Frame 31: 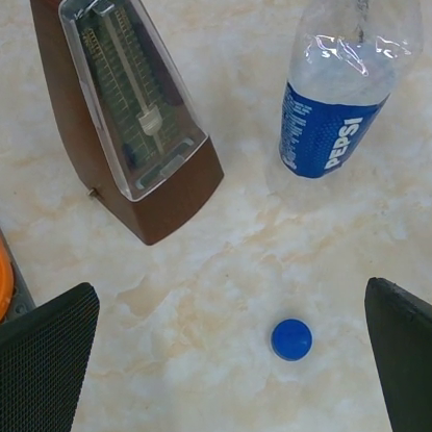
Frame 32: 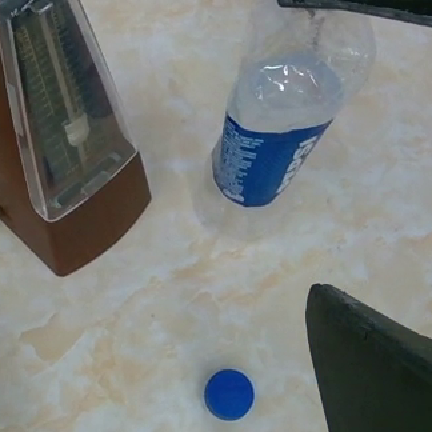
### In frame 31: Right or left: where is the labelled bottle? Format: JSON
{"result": "right"}

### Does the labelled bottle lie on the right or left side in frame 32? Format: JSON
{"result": "right"}

